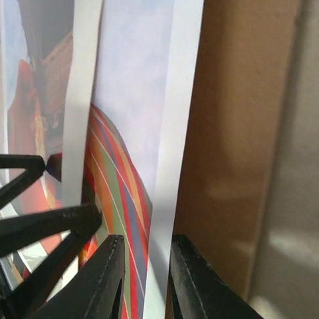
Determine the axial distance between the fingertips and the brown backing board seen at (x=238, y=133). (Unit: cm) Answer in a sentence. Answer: Ignoring sideways offset, the brown backing board seen at (x=238, y=133) is ahead of the fingertips along the approach axis by 0.8 cm.
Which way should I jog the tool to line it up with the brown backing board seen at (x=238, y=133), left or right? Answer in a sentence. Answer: The lateral correction needed for the brown backing board seen at (x=238, y=133) is to the right.
